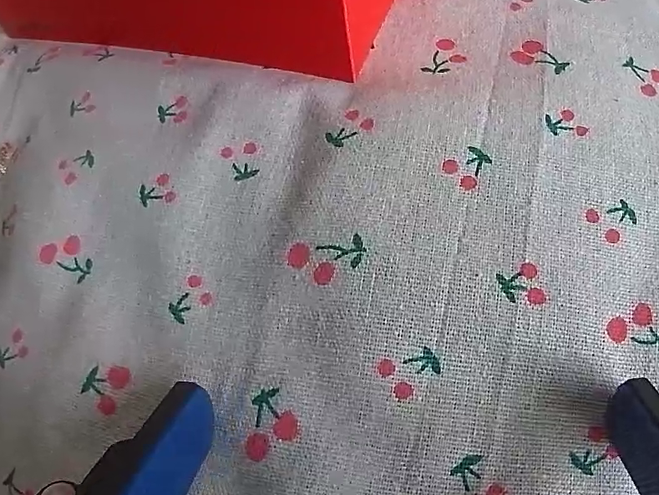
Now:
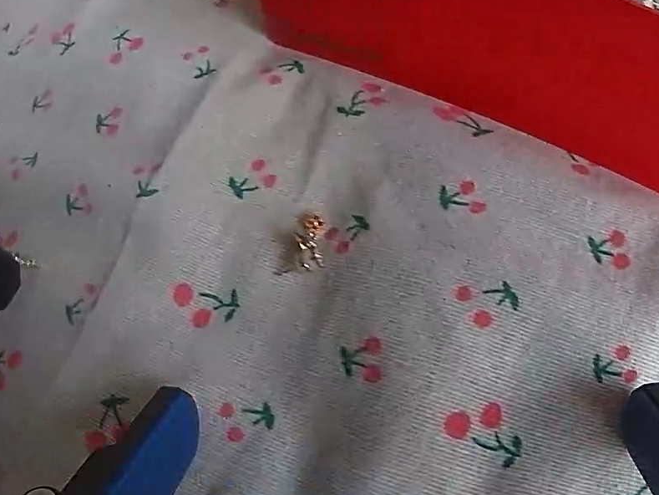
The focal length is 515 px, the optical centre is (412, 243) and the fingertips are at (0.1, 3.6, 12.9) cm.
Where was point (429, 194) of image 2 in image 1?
[65, 110]
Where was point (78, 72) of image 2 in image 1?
out of view
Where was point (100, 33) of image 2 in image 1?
out of view
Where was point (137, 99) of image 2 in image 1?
out of view
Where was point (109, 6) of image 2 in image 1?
out of view
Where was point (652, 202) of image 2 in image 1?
[223, 69]
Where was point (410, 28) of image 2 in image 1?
[57, 0]
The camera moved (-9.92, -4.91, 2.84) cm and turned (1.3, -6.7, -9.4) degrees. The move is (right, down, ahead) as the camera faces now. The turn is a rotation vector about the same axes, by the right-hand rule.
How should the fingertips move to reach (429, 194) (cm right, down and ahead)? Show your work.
In image 1: (65, 110)
Lens distortion: too large to triangulate
Depth by eye ≈ 13.2 cm
Right of the camera = (x − centre x) × depth / focal length = (429 − 412) × 13.2 / 515 = 0.4 cm
Down from the camera = (y − centre y) × depth / focal length = (194 − 243) × 13.2 / 515 = -1.3 cm
From the fingertips = (right, down, depth) − fingertips = (0.4, -1.3, 13.2) − (0.1, 3.6, 12.9) = (0.3, -4.9, 0.3) cm
Between the fingers? no
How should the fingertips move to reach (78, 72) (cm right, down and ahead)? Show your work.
In image 1: out of view, so can't triangulate
Depth by eye ≈ 15.1 cm
Right of the camera ≈ -12.2 cm
Down from the camera ≈ -6.2 cm
From the fingertips = (right, down, depth) − fingertips = (-12.2, -6.2, 15.1) − (0.1, 3.6, 12.9) = (-12.3, -9.8, 2.2) cm
Between the fingers? no
